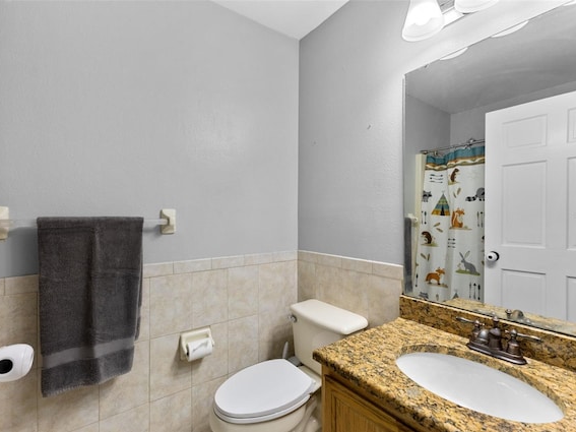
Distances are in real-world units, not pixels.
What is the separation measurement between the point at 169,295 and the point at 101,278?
323 mm

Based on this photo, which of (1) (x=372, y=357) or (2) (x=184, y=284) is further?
(2) (x=184, y=284)

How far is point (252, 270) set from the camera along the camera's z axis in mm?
1615

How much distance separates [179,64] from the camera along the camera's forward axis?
137 centimetres

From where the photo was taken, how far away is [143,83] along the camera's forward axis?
128 centimetres

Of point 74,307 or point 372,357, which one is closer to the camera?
point 372,357

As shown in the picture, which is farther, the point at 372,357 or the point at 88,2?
the point at 88,2

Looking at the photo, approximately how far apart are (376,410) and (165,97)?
5.02 ft

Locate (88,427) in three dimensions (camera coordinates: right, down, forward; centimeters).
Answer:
(-84, 89, 113)

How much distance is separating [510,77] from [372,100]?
557 millimetres

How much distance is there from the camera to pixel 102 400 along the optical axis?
116 centimetres

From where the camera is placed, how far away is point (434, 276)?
1166 millimetres

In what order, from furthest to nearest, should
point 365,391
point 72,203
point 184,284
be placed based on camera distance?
point 184,284
point 72,203
point 365,391

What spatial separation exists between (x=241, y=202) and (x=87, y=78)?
0.89 meters

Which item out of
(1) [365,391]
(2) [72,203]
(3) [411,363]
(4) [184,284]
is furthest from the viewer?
(4) [184,284]

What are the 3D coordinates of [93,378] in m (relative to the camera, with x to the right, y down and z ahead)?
(-0.76, 0.64, 1.06)

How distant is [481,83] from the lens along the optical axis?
1.04 meters

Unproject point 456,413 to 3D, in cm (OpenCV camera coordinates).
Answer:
(40, 46, 64)

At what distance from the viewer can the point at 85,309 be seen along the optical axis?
108 centimetres

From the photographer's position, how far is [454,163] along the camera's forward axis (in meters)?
1.10

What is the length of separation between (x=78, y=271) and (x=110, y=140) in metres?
0.57

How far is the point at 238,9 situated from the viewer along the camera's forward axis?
5.03 feet

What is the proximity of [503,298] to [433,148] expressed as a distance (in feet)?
2.06
